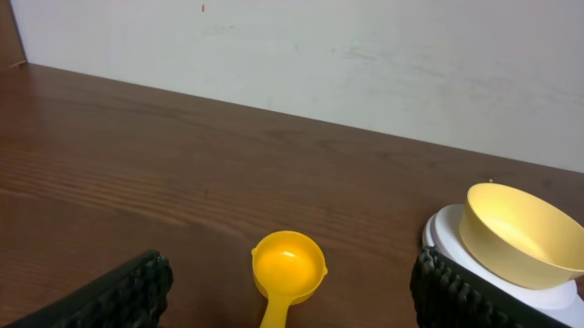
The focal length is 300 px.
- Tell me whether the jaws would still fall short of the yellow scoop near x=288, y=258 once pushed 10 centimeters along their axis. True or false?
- true
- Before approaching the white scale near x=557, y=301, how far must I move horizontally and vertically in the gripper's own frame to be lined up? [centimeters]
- In the gripper frame, pointing the fingers straight at the white scale near x=557, y=301 calls for a shift of 23.9 centimeters right and 15.7 centimeters down.
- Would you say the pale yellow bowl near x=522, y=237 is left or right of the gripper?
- Should be right.
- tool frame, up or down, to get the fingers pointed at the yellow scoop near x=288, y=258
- To aim directly at the yellow scoop near x=288, y=258, the end effector must shift, in its own frame, down.
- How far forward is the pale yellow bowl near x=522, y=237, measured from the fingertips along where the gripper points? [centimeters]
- About 18.8 centimeters along the axis.
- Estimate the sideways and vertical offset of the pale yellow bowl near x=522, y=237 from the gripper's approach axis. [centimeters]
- The gripper should go 25.4 centimeters right and 14.5 centimeters down.
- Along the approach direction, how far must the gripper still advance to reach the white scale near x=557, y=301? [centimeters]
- About 11.5 centimeters.
